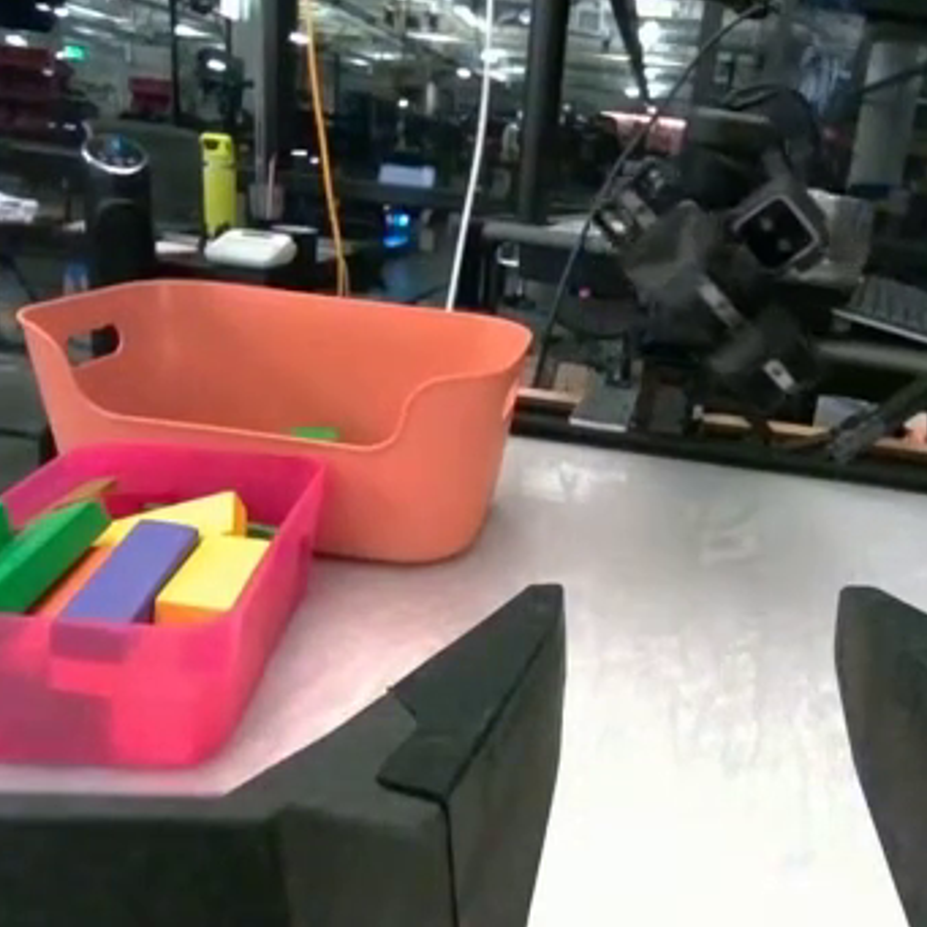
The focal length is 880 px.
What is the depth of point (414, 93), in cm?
318.3
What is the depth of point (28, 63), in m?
2.903
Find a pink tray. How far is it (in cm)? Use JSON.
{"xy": [25, 689], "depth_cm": 30.6}
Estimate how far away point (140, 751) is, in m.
0.324
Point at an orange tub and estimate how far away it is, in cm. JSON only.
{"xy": [248, 362], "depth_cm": 62.8}
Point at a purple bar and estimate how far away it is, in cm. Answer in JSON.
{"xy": [115, 596], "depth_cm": 31.8}
